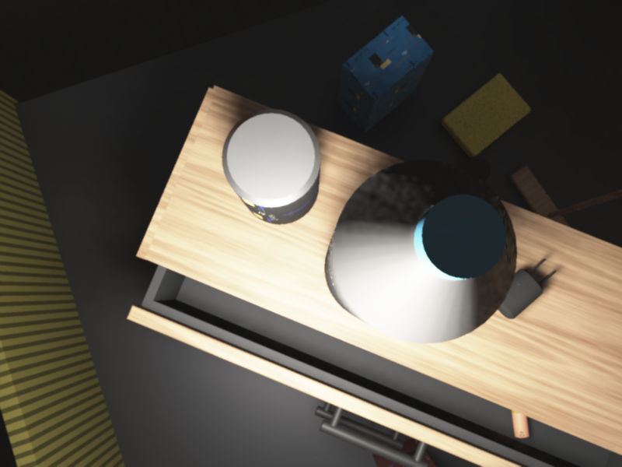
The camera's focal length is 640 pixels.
* **the can @ (273, 165) or the charger @ (522, 292) in front:** the can
* **the point at (525, 119) to the bottle @ (422, 252) depth separation:** 72 centimeters
* **the sponge @ (484, 116) depth value:** 93 centimeters
* **depth excess of the point at (443, 455) over the point at (372, 341):** 38 centimeters
* **the point at (459, 326) depth value:** 29 centimeters
* **the point at (372, 341) distance from the sponge @ (484, 116):** 51 centimeters
* **dist the can @ (273, 165) to the point at (494, 139):** 59 centimeters
